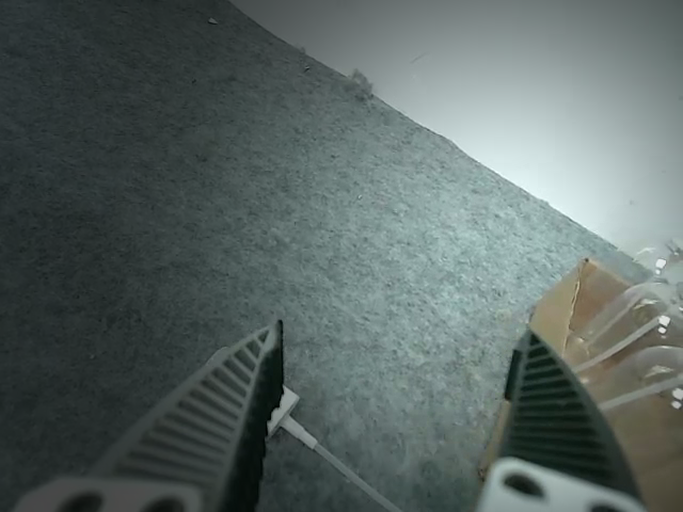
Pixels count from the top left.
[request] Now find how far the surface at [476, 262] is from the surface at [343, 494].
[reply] Best guess: 15.4 cm.
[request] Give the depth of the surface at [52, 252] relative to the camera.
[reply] Roughly 21.1 cm.
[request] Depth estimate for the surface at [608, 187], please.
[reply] Maybe 42.5 cm.
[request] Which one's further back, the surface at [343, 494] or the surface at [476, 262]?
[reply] The surface at [476, 262], by depth.
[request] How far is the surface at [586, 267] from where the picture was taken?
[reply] Depth: 28.9 cm.
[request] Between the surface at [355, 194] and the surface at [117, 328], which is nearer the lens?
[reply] The surface at [117, 328], by the look of it.
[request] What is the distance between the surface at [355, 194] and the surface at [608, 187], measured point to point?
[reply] Best guess: 26.7 cm.
